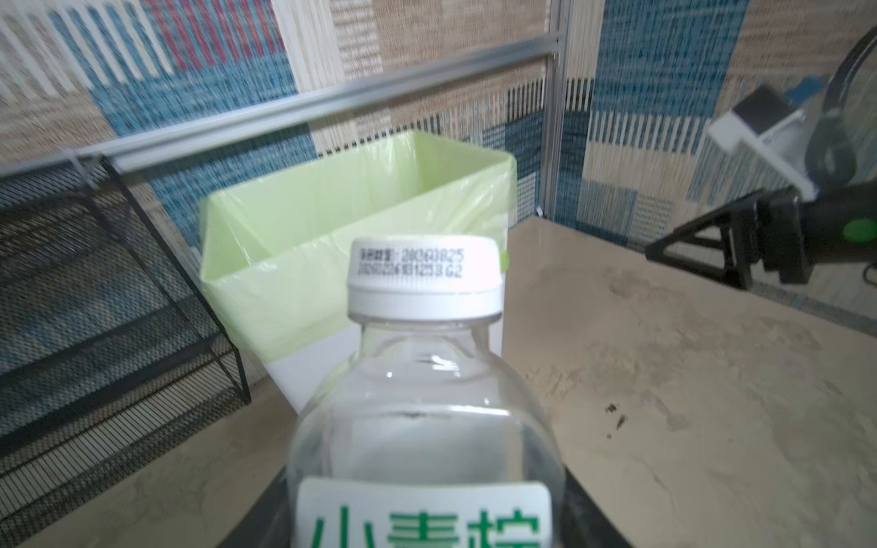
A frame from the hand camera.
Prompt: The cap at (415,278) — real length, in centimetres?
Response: I'd guess 3.7 centimetres.

